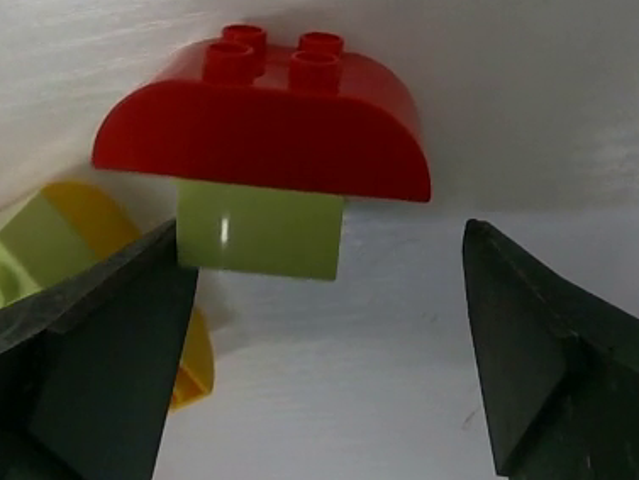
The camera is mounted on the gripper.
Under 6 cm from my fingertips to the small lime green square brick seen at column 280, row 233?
yes

